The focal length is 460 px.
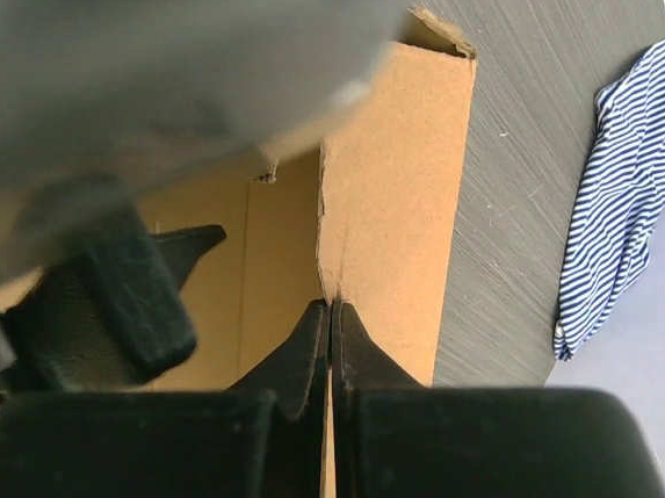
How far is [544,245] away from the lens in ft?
1.780

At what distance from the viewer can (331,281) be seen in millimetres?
145

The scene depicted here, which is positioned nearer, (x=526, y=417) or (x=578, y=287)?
(x=526, y=417)

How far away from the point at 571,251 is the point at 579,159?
113 mm

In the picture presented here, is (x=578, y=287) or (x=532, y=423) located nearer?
(x=532, y=423)

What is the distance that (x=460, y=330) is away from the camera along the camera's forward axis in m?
0.487

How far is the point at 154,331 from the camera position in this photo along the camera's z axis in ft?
0.207

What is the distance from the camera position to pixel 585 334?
605mm

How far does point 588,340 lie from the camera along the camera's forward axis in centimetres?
67.4

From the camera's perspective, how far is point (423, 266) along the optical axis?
6.57 inches

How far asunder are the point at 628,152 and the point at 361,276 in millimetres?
579

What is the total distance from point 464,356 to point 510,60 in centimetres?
30.8

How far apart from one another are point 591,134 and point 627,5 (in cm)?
14.9

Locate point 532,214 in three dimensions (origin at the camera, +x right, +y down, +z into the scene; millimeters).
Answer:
(226, -39, 513)

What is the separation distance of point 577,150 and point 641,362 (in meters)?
0.318

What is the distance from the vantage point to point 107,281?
0.201ft

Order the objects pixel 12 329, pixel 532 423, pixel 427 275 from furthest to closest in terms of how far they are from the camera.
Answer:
pixel 427 275 → pixel 12 329 → pixel 532 423

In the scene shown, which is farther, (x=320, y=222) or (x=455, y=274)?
(x=455, y=274)

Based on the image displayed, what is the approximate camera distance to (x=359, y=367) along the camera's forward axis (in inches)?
3.51

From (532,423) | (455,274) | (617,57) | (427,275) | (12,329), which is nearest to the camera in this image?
(532,423)

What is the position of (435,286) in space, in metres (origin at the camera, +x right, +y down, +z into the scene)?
(0.039, 0.014, 0.173)

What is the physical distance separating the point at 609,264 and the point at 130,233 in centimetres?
66.2

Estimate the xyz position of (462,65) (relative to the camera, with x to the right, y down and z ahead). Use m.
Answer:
(0.044, -0.061, 0.152)
